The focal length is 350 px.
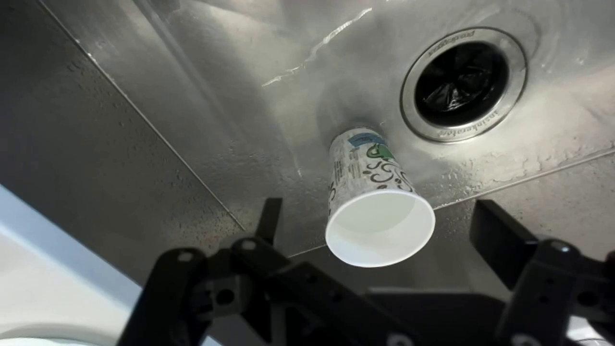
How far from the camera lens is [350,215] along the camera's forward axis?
0.28 metres

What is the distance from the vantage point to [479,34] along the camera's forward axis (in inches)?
11.76

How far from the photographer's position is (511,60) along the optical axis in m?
0.32

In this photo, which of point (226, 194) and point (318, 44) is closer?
point (318, 44)

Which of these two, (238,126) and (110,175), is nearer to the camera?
(110,175)

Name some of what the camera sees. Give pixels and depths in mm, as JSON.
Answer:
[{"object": "printed paper cup", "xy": [377, 203], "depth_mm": 279}, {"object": "steel sink", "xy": [230, 158], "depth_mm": 364}, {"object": "disposal drain", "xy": [461, 86], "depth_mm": 339}]

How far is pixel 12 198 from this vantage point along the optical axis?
19.6 centimetres

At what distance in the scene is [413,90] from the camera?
33.2 centimetres

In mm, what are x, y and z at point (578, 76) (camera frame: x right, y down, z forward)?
(247, -90, 325)

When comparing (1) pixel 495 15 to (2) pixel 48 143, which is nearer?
(2) pixel 48 143

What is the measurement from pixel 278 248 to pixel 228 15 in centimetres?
28.0

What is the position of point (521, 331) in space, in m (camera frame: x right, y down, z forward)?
(0.043, 0.032, 0.072)

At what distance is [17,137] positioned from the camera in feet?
0.70

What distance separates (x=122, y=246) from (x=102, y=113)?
0.363ft

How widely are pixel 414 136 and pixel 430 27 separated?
10.7cm

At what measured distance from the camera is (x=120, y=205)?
0.27 m

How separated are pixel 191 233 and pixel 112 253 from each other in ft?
0.30

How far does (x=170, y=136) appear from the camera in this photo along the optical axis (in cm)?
34.4
